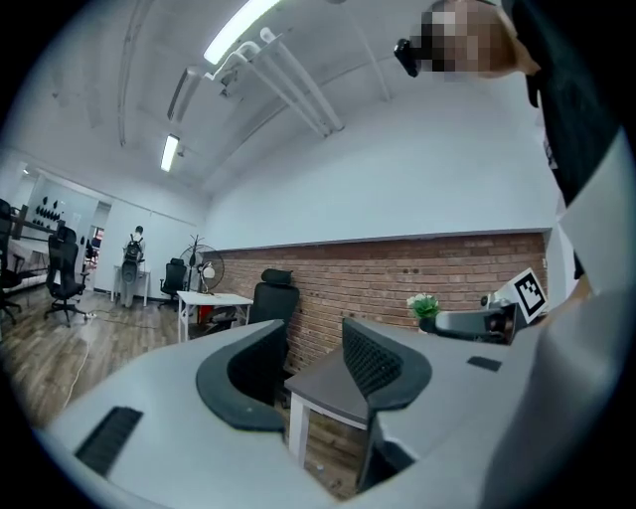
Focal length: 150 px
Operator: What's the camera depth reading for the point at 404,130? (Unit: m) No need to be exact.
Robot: 1.0 m.
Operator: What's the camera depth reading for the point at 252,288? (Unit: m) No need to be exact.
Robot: 1.9 m.
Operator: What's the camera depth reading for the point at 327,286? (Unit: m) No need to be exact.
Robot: 1.3 m.
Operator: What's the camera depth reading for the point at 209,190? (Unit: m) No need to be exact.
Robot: 3.4 m.
